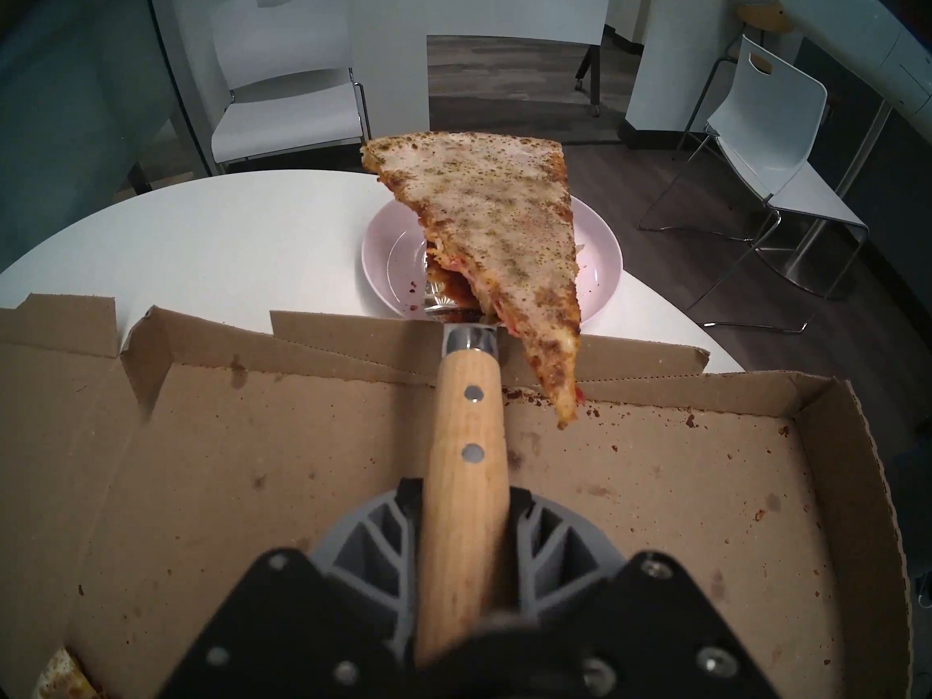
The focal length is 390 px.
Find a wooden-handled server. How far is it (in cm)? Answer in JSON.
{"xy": [465, 502], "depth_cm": 10.9}
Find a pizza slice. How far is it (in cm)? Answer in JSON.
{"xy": [490, 201], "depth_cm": 21.5}
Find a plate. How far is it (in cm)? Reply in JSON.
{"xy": [393, 240], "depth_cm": 30.3}
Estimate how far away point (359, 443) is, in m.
0.208
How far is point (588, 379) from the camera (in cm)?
22.2
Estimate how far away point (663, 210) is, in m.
1.644
